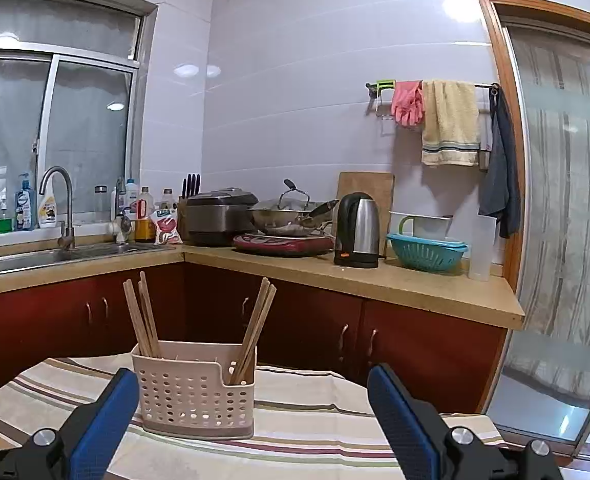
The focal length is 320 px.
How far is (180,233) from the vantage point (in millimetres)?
1421

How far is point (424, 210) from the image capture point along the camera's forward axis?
48.10 inches

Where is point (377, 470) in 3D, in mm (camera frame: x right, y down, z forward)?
(135, 328, 360)

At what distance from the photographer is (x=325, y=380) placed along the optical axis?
2.136 feet

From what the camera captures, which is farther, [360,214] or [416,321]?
[360,214]

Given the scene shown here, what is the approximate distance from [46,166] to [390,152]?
5.474 ft

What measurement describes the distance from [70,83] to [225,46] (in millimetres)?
997

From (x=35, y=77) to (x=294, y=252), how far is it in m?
1.642

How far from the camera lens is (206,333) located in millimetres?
1131

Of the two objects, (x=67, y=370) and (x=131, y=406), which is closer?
(x=131, y=406)

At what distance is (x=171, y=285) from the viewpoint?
44.17 inches

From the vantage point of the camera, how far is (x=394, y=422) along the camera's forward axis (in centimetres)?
9.0

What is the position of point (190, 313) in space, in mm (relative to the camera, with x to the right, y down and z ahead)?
(-414, 288, 1175)

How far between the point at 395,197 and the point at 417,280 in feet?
1.746

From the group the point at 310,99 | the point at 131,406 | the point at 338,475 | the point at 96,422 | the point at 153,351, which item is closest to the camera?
the point at 96,422

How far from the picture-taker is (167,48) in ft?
5.229

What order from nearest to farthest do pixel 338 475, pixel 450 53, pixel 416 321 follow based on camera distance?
1. pixel 338 475
2. pixel 416 321
3. pixel 450 53

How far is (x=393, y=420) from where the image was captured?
91mm

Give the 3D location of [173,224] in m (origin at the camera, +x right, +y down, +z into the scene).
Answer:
(-0.562, -0.081, 1.393)

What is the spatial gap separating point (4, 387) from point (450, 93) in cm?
163.2

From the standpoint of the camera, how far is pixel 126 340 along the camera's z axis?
942mm

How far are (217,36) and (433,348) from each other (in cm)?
219.4

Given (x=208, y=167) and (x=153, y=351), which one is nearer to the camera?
(x=153, y=351)
